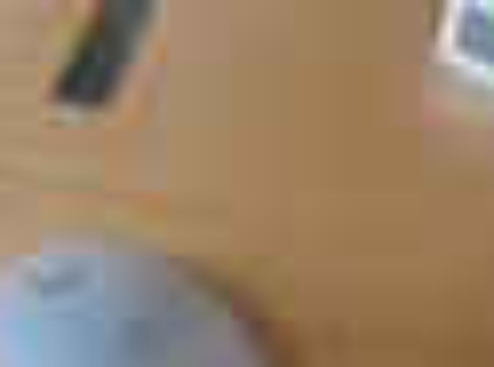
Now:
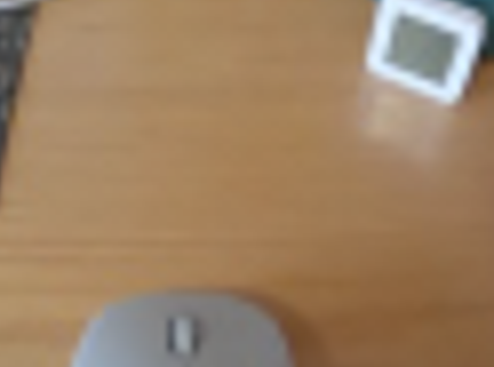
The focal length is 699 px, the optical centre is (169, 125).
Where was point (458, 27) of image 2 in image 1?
out of view
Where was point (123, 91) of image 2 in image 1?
[228, 39]
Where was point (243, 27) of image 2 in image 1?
[337, 10]
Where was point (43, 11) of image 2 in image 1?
out of view
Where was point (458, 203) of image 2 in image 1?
out of view
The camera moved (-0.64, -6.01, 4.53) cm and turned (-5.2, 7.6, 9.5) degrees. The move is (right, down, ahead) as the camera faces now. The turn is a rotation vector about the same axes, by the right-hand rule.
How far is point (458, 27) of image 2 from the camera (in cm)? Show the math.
In image 1: out of view, so can't triangulate
Depth by eye ≈ 26.0 cm
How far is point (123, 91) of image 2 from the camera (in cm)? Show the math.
In image 1: (228, 39)
Lens distortion: small
With the camera's turn undone = (228, 39) rotated by (5.2, -7.6, -9.5) degrees = (115, -27)
Disparity in y = -27 - 91 = -118 px
Pixels from centre = -27 - 125 = -152 px
Depth = (focal length · move down - pixels from centre · move ahead) / disparity = (699 · (-6.01) - (-152) · 4.53) / (-118) = (-4200.99 - (-688.56)) / (-118) = -3512.43 / (-118) = 29.8 cm
